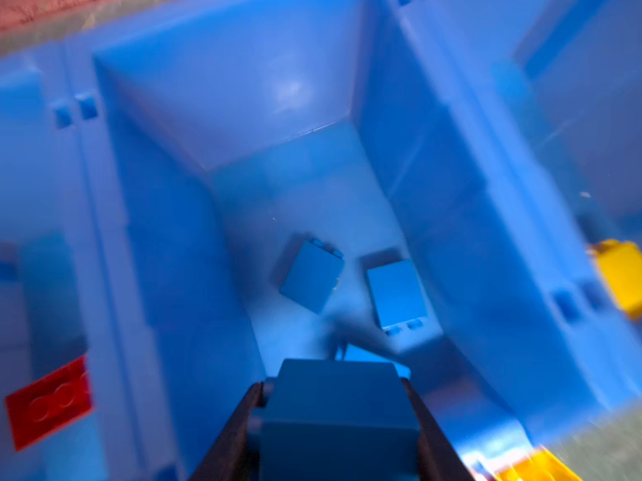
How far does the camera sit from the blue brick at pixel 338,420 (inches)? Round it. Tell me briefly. Somewhere near 3 inches.
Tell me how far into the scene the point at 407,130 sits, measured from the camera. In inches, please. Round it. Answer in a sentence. It's roughly 6 inches from the lens.
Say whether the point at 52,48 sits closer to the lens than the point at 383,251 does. yep
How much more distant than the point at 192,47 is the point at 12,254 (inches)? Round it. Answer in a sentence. My estimate is 3 inches.
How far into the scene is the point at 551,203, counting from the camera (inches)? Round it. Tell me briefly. Close to 4 inches.
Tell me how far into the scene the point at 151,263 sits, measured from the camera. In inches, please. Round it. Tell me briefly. Around 4 inches.
